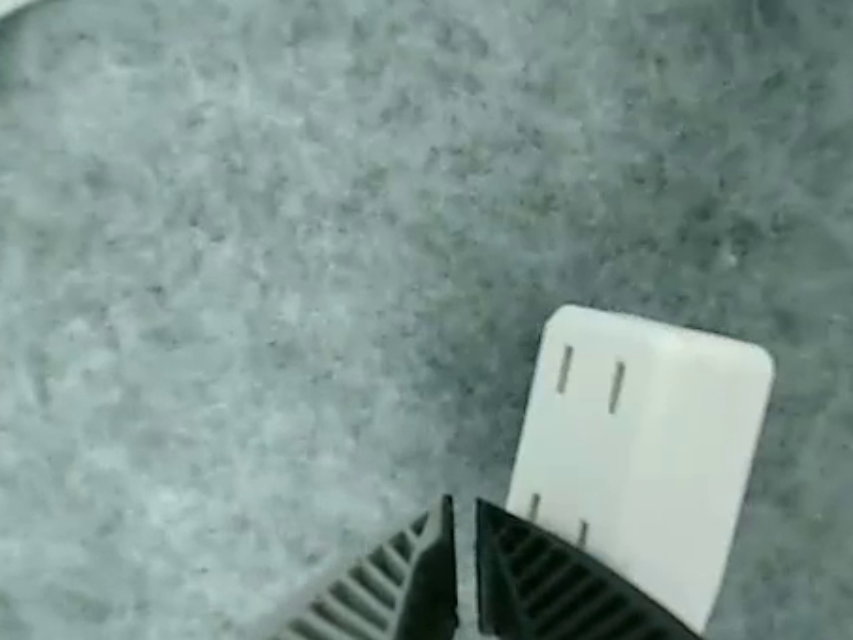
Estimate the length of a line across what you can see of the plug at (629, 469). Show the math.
Physical size ≈ 3.1 cm
Opposite edges: (606, 563), (666, 324)
Size in pixels = sqrt((666 - 606)^2 + (563 - 324)^2) = 246 px
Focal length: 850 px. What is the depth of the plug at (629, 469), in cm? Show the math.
Distance from the camera = focal length * physical size / size in pixels = 850 * 3.1 / 246 = 10.7 cm
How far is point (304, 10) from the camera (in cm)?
12.3
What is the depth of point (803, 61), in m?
0.130
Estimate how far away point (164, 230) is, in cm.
12.7
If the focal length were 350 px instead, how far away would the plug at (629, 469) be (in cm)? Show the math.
Distance from the camera = focal length * physical size / size in pixels = 350 * 3.1 / 246 = 4.4 cm
